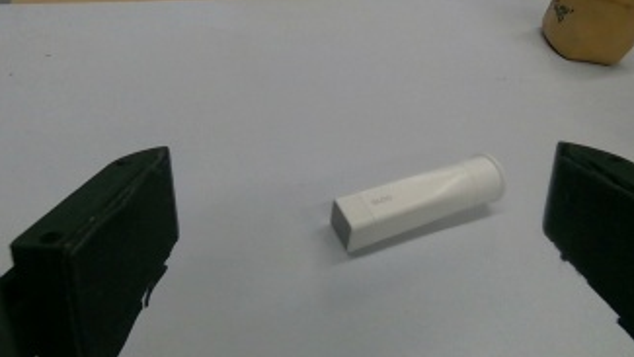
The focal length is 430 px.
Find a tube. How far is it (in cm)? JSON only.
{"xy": [416, 201], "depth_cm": 20.1}
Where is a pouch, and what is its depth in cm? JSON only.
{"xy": [607, 8], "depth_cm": 34.0}
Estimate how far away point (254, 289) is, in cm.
17.8
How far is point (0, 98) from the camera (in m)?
0.255
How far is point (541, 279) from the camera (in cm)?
19.6
